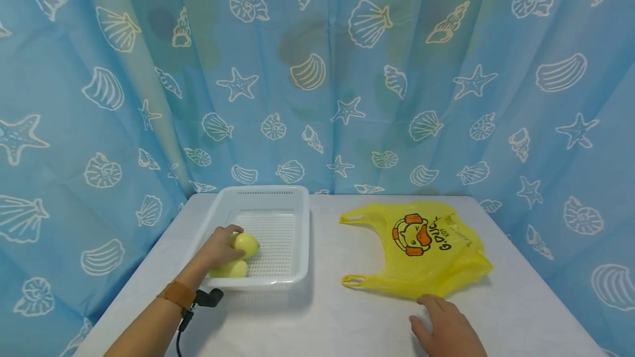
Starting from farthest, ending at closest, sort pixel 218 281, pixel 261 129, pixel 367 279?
pixel 261 129 > pixel 367 279 > pixel 218 281

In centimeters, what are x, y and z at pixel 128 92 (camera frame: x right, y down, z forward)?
(-44.1, -23.2, 59.0)

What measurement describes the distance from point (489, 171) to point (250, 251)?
31.13 inches

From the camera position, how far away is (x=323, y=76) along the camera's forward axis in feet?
2.043

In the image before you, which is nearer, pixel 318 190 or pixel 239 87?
pixel 239 87

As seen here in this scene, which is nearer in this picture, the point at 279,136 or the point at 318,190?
the point at 279,136

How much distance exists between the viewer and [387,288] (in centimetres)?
54.8

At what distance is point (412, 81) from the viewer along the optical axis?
62.9 cm

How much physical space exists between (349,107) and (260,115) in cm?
25.3

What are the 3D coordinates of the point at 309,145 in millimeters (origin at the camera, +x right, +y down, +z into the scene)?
(-7, -115, 759)

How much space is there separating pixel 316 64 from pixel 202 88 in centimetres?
30.4

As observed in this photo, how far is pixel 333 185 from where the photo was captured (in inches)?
33.75

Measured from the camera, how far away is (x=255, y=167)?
815 millimetres

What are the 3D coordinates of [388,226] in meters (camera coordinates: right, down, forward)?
(0.207, 0.144, 0.669)

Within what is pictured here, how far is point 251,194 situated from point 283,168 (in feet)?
0.473

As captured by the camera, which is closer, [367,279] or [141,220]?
[367,279]

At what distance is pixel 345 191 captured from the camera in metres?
0.874

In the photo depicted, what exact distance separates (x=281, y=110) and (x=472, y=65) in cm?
50.4

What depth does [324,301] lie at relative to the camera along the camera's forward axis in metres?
0.545

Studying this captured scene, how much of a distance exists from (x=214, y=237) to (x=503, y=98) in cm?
83.4

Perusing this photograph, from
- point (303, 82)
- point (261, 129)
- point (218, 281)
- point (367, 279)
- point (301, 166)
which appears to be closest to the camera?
point (218, 281)

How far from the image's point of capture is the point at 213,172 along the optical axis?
836 mm

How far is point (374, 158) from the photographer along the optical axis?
30.44 inches
